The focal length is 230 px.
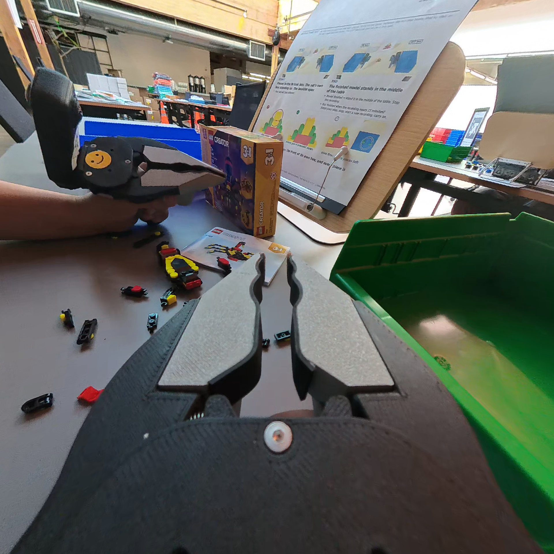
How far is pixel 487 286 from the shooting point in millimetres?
338

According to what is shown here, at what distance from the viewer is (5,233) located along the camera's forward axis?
0.927ft

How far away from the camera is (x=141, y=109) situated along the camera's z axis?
2475mm

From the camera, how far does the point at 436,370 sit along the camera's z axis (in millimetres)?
159

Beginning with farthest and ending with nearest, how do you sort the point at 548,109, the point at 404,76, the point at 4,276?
the point at 548,109 > the point at 404,76 > the point at 4,276

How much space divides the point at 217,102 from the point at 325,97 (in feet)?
17.97

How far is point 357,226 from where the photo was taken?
8.76 inches

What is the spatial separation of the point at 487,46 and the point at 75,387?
24.201ft

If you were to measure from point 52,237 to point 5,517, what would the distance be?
307 mm

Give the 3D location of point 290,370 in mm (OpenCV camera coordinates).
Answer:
(12, 80, 199)

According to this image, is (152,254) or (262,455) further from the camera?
(152,254)

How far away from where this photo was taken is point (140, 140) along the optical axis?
0.29m

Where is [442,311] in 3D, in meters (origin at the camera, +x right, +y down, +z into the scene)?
(0.201, 0.042, 0.283)

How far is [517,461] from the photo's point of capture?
0.11 meters

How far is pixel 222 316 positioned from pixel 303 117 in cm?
40.6

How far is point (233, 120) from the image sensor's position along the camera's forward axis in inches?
64.97

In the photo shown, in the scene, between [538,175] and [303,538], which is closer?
[303,538]

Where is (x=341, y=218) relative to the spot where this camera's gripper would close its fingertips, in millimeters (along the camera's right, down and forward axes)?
(87, -65, 161)

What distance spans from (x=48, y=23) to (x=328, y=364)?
8511 millimetres

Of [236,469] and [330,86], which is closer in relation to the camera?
[236,469]

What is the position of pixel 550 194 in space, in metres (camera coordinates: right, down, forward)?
(1.248, -0.378, 1.058)

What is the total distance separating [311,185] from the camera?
1.147ft

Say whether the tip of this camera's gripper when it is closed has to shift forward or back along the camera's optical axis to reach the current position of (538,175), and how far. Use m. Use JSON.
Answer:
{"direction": "forward", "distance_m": 1.010}

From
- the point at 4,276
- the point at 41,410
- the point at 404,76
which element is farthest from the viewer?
the point at 404,76

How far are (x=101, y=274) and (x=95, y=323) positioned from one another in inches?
3.30

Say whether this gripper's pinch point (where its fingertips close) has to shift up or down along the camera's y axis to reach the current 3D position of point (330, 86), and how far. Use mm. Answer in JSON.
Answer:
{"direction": "up", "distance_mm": 274}

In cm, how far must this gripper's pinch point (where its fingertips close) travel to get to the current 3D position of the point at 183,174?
21.3
